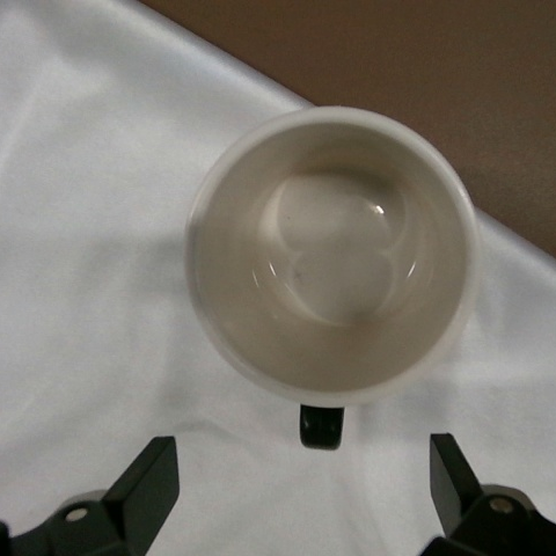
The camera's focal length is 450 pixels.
lens-to-mug distance ... 0.221 metres.
sideways alignment to the mug ... Right 0.011 metres.
Wrist image vertical direction from the gripper's centerline for the mug ... Up.
